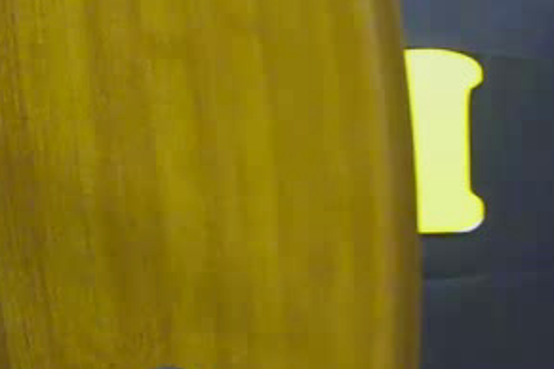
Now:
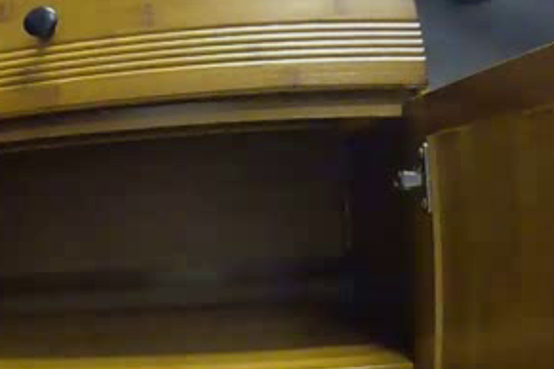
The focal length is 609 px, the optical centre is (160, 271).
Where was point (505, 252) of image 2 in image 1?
hidden
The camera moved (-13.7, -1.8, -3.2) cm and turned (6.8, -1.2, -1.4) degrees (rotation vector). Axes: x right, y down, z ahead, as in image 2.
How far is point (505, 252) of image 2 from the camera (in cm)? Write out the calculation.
Match in image 1: hidden, so can't triangulate
Depth ≈ 29.8 cm
